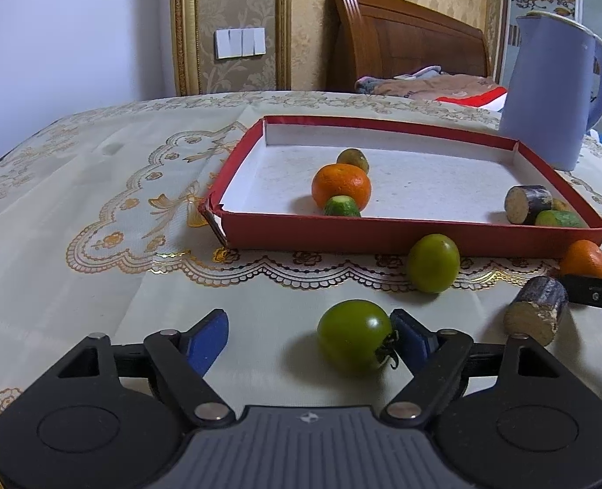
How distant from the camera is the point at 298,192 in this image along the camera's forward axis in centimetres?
27.4

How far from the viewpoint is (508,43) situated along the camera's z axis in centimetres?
248.3

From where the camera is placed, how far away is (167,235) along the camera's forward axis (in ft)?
0.72

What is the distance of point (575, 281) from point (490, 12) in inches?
119.99

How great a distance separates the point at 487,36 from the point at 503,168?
108.84 inches

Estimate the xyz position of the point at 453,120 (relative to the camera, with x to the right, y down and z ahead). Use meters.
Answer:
(0.261, -0.211, 0.490)

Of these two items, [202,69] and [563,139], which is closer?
[563,139]

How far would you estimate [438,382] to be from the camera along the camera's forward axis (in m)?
0.07

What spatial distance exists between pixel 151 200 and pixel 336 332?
0.21 metres

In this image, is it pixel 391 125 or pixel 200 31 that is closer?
pixel 391 125

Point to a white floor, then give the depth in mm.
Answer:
[452, 313], 171 mm

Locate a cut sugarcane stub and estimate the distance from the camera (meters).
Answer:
[536,316], 0.135 meters

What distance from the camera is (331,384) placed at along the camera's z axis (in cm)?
13.9

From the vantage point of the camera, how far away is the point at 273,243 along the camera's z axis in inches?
8.01

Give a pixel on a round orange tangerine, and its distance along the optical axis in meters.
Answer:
[341, 187], 0.228 meters

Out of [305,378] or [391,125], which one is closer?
[305,378]

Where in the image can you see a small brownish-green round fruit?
(352, 160)

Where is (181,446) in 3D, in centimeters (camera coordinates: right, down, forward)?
(-2.2, 3.7, 4.9)

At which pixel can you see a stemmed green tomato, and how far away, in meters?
[354,337], 0.124 meters

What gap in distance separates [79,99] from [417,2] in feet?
5.50

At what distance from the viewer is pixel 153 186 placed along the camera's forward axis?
0.938 ft

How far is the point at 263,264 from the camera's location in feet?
0.67
